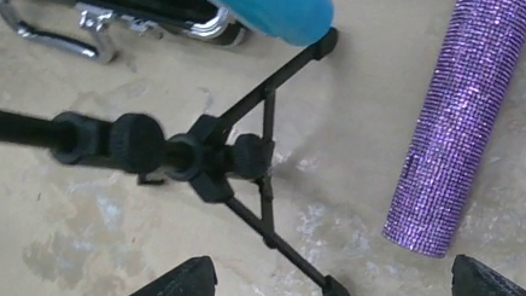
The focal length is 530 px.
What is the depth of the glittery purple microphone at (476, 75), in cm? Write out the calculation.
Physical size ≈ 3.7 cm
Edge pixels: (437, 63), (507, 86)
Apparent size = √((507 − 437)² + (86 − 63)²) = 74 px
Depth = focal length × physical size / apparent size = 530 × 3.7 / 74 = 26.5 cm
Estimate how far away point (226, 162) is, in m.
0.249
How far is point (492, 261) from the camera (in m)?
0.290
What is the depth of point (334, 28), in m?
0.315
